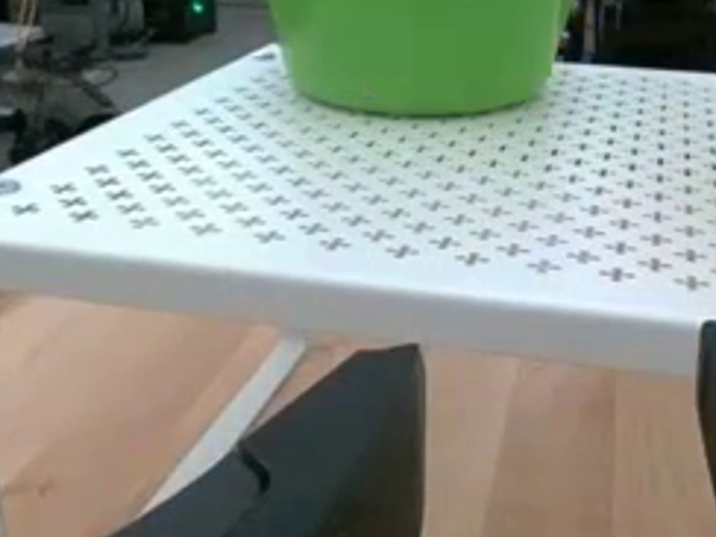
As far as I can tell, pixel x=180, y=359 is 50 centimetres from the camera.
The distance from the camera to pixel x=186, y=13 is 429 centimetres.
The range from the camera to pixel x=151, y=268 is 19 centimetres.
